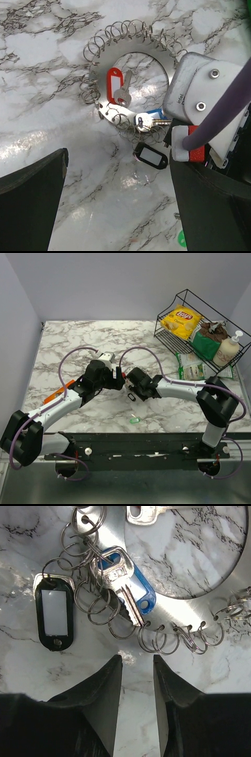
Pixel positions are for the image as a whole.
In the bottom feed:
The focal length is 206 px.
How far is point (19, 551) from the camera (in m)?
0.116
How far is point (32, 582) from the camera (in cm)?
12.3
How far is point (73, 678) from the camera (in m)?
0.155
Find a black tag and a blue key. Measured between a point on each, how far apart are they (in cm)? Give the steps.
Black tag: at (55, 613), depth ≈ 13.2 cm
Blue key: at (133, 584), depth ≈ 13.2 cm
Gap across the image ≈ 5.3 cm
Depth gap = 13.2 − 13.2 = 0.0 cm
Total distance = √(gap across the image² + depth gap²) = √(5.3² + 0.0²) = 5.3 cm
